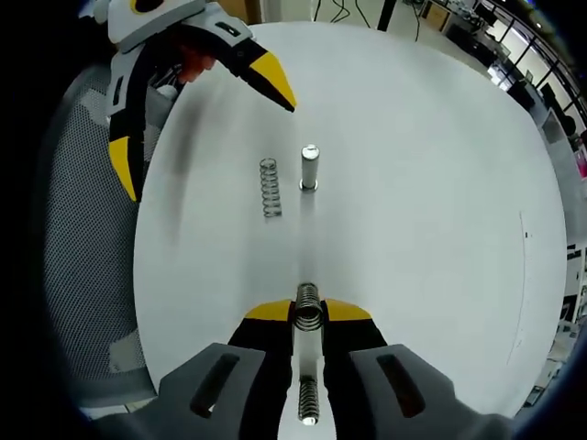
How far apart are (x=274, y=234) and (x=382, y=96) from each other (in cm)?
21.7

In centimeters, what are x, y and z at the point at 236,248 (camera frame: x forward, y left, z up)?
(15.9, 5.6, -2.7)

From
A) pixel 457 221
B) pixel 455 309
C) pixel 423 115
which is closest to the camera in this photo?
pixel 455 309

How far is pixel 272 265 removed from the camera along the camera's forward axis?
0.155 m

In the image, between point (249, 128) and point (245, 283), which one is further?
point (249, 128)

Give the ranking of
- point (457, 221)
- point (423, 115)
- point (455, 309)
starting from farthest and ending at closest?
point (423, 115) → point (457, 221) → point (455, 309)

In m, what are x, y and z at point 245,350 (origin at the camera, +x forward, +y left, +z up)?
(0.055, 0.020, -0.047)

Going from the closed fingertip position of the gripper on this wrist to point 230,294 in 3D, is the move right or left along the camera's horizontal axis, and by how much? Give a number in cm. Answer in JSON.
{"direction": "left", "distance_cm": 6.4}

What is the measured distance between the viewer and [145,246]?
0.160 metres

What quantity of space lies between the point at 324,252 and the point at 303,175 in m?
0.064

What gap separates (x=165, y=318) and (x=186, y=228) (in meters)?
0.099

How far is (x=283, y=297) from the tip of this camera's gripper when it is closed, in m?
0.030

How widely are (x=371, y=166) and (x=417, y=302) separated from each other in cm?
13.9

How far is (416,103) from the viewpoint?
202mm

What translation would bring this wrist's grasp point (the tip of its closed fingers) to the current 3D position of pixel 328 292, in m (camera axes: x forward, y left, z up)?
(0.023, -0.018, 0.000)

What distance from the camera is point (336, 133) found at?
0.186m

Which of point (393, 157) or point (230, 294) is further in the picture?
point (393, 157)

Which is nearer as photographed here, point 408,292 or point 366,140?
point 408,292

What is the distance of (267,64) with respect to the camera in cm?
10.3

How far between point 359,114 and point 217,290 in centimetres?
23.3

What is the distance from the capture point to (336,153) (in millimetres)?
180

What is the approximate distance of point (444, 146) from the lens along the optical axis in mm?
185

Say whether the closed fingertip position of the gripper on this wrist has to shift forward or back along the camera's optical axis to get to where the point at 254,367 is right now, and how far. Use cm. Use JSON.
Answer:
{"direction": "back", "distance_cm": 7.9}

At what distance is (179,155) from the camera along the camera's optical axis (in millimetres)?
184

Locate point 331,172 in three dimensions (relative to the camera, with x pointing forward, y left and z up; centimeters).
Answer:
(17.5, -2.8, 4.1)

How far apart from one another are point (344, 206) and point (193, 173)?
0.155m

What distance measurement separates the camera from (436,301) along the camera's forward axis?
143 mm
